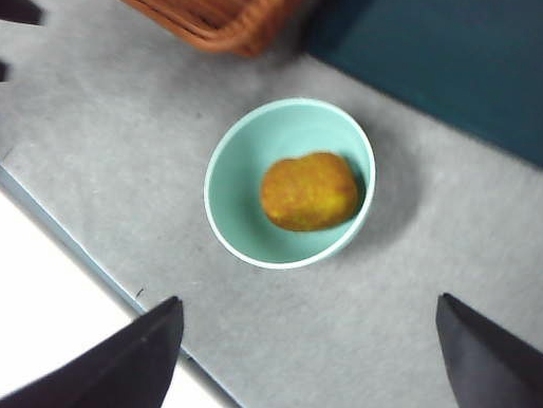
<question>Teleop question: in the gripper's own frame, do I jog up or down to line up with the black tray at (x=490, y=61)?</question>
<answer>Up.</answer>
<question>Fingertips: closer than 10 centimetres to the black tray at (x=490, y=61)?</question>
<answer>No.</answer>
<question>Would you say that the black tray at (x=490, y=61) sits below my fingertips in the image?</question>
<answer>No.</answer>
